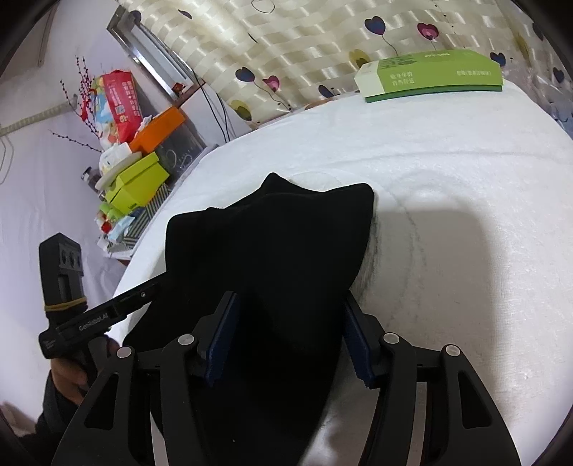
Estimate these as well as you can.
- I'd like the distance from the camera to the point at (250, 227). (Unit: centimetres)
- Maybe 16.8 cm.
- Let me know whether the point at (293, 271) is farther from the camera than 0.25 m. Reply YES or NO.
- NO.
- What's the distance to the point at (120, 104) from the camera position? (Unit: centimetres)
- About 48.8 cm from the camera.
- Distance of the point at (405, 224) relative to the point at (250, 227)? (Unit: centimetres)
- About 11.2 cm, straight-line.
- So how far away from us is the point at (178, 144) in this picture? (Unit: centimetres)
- Close to 65.4 cm.
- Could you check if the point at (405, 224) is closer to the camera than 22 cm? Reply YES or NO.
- YES.
